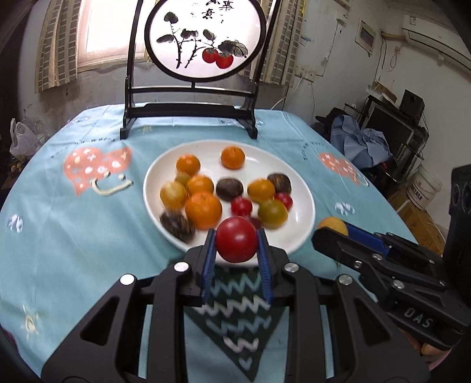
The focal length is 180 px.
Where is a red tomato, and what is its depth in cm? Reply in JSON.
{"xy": [237, 244], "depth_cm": 10.4}
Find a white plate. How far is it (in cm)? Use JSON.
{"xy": [303, 188], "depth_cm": 29.6}
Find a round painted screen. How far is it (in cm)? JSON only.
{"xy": [203, 38], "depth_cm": 32.9}
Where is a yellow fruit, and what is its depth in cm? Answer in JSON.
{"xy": [333, 225], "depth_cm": 11.6}
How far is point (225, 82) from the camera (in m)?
0.98
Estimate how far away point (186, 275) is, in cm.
7.4
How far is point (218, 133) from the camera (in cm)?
45.3
